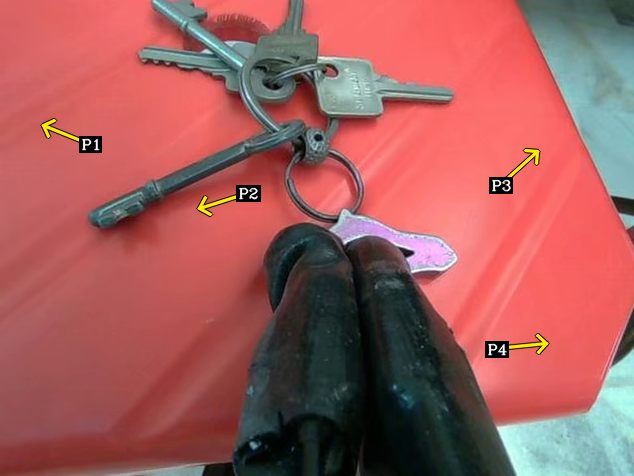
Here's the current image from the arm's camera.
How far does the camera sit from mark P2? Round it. 11 centimetres
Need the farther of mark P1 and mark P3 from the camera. mark P3
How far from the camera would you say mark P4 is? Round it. 12 centimetres
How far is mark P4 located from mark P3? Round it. 7 centimetres
